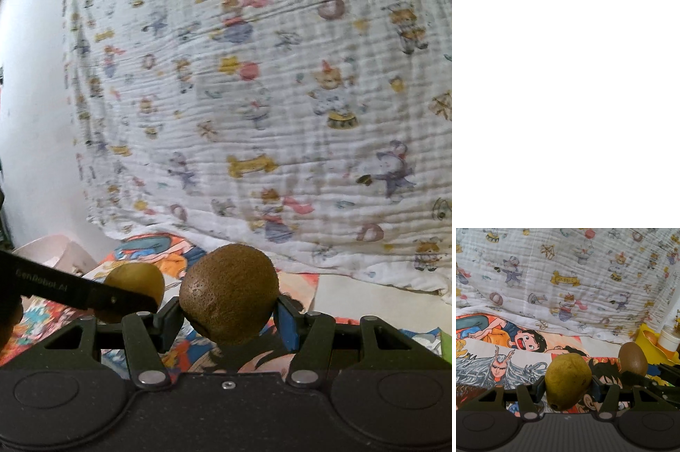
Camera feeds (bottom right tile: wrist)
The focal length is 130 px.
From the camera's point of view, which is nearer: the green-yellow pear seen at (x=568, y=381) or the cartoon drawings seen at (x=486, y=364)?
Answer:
the green-yellow pear
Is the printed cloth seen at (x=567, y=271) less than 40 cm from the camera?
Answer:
yes
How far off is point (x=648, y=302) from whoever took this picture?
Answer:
36.7 cm
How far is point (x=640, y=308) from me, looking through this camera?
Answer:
37.7 cm
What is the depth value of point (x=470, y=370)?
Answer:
17.5 cm
